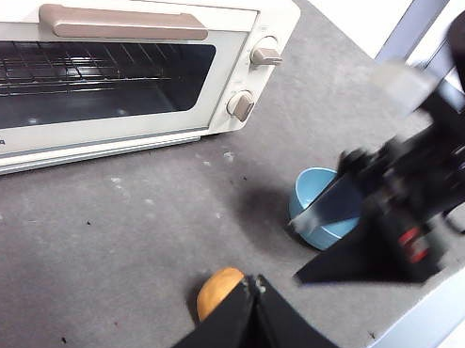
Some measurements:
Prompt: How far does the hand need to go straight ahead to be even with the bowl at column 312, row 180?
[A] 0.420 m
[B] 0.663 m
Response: A

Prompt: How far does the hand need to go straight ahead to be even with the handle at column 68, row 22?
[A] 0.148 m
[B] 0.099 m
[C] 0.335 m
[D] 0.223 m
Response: D

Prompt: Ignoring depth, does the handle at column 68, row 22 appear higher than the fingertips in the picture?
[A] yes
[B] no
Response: A

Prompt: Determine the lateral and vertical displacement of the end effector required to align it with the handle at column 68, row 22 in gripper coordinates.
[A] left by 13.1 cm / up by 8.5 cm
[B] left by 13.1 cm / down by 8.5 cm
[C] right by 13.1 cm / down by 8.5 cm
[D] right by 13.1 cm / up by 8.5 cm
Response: A

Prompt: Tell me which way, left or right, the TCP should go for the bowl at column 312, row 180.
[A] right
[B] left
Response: A

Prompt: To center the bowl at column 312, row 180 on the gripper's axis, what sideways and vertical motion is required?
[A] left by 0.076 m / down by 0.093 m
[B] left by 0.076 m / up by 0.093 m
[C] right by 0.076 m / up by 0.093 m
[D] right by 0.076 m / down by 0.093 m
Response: D

